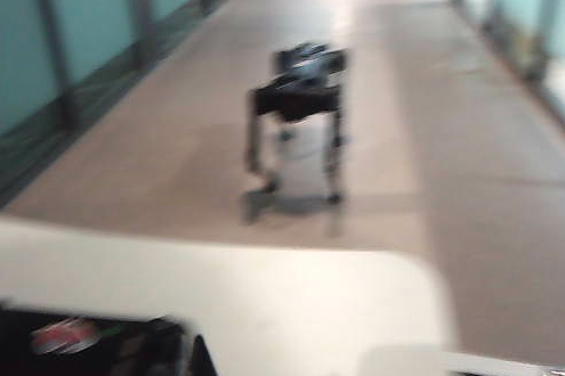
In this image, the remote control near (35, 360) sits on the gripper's left.
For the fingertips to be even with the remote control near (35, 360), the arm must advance 0.20 metres.
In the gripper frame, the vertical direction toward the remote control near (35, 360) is down.
